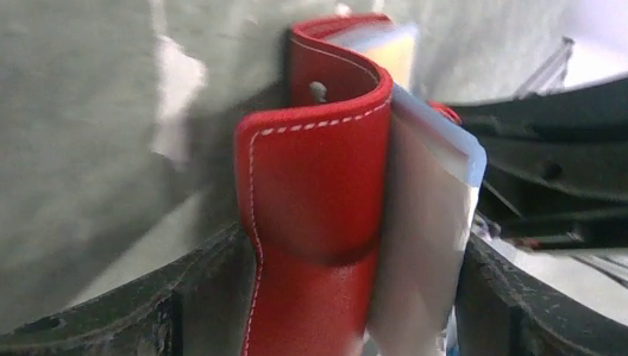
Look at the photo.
Operator: How far is pixel 619,164 from pixel 564,119, in m?
Robot: approx. 0.029 m
Operator: Guess how far pixel 211,164 is from the lens. (in m)
Robot: approx. 0.167 m
Operator: Taking 0.3 m as the threshold, is pixel 309,94 beyond it from the camera?
Robot: no
Operator: camera to pixel 619,164 distance pls
(in m)
Robot: approx. 0.176 m
Operator: How far is pixel 202,212 from where the picture was taken, in m?
Robot: approx. 0.171 m
Operator: Give me the range from the camera to pixel 564,119. (in m)
Robot: approx. 0.196 m
